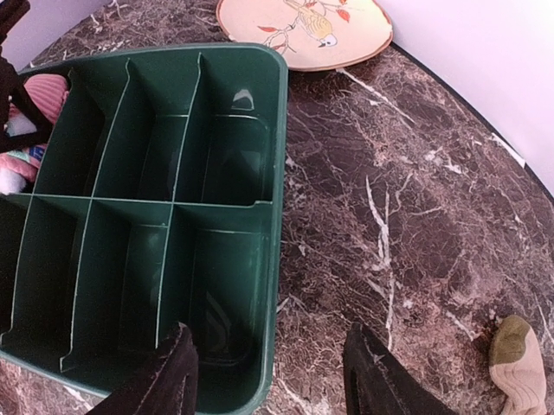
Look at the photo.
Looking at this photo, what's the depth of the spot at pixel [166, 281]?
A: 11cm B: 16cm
B
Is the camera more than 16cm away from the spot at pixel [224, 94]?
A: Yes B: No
A
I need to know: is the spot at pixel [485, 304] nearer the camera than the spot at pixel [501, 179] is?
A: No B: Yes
B
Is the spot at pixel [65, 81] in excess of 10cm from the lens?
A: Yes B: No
A
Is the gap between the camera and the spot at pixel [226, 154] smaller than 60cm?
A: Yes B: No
A
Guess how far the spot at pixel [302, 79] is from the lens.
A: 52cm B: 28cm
B
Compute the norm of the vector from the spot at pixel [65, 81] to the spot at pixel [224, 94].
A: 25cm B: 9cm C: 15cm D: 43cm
C
